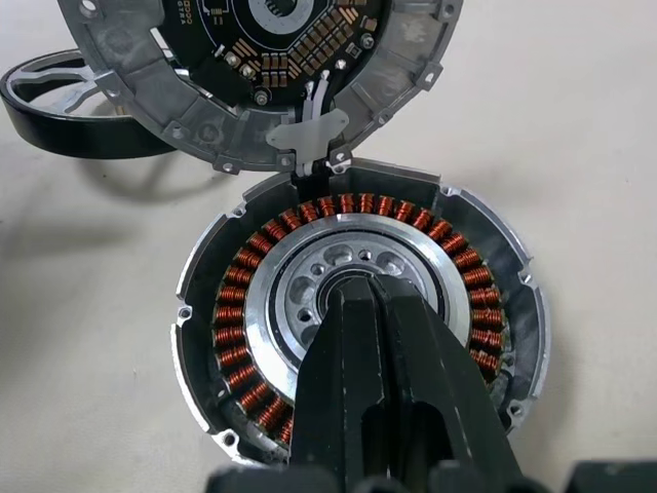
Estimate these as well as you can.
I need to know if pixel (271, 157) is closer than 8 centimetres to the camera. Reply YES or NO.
NO
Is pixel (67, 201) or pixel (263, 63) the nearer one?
pixel (263, 63)
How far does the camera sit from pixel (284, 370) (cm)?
10.0 centimetres
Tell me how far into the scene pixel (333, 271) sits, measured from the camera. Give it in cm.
11.1 centimetres
